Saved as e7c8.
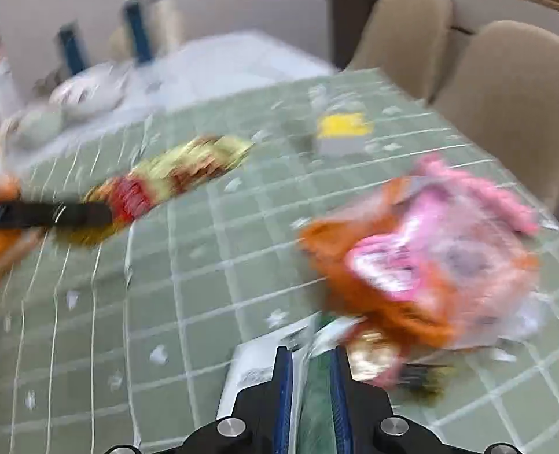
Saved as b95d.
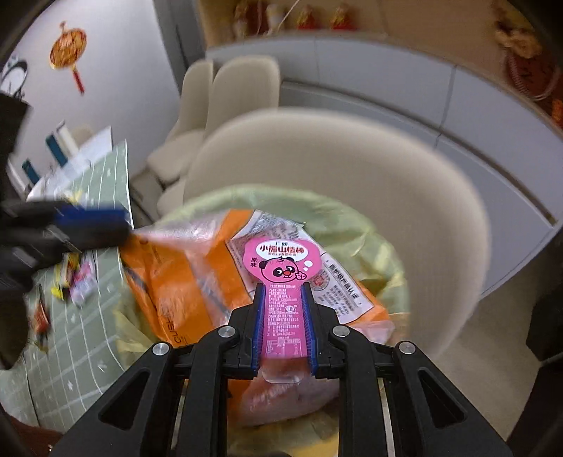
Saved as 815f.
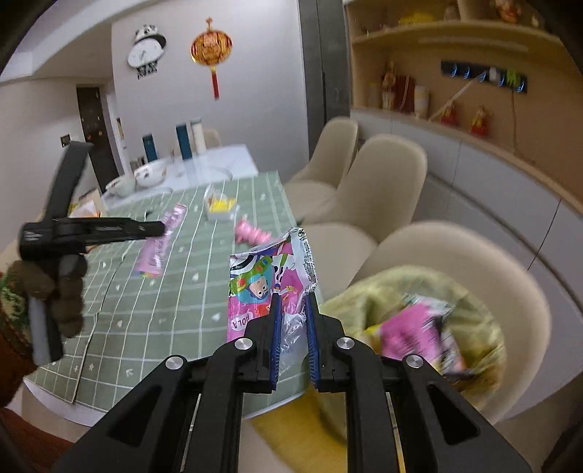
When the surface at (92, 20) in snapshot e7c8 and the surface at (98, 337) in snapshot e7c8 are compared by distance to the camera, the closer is the surface at (98, 337) in snapshot e7c8.
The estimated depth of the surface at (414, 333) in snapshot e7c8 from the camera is 7.8 in.
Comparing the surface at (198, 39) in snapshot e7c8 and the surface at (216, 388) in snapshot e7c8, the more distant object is the surface at (198, 39) in snapshot e7c8.
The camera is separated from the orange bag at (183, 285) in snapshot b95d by 5.1 in.
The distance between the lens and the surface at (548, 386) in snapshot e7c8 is 7.3 in.
